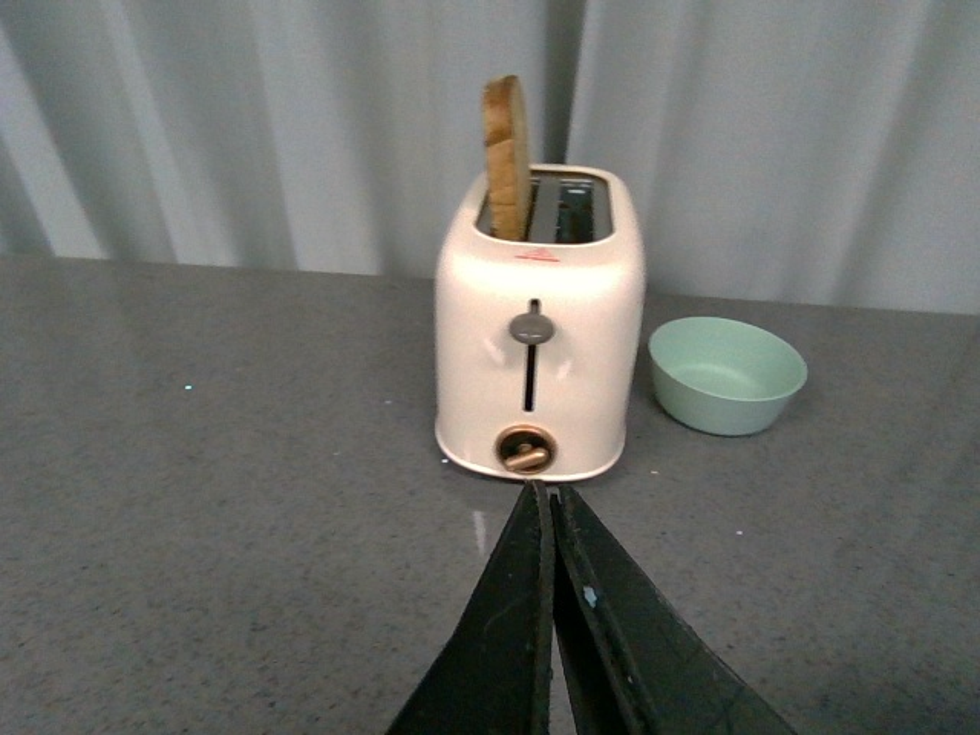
Operator: Relative to where the white toaster is, is the mint-green bowl at x=726, y=375 closer to the lens or farther from it?
Robot: Farther.
Operator: The location of the bread slice at x=506, y=121: how do I move the mint-green bowl at x=726, y=375 there, using the camera's left/right, up/down and forward/back? Report lengths in millimeters.
Robot: Left: 198 mm, then up: 151 mm, then back: 171 mm.
Operator: Does the mint-green bowl at x=726, y=375 measure over 74 mm across? True or false?
Robot: True.
Operator: which direction does the mint-green bowl at x=726, y=375 need to be dragged to reach the white toaster, right or left?
Robot: Left.
Operator: The bread slice doesn't move. Which direction in the frame, up or down, does the white toaster have to travel to reach it?
Robot: Up.
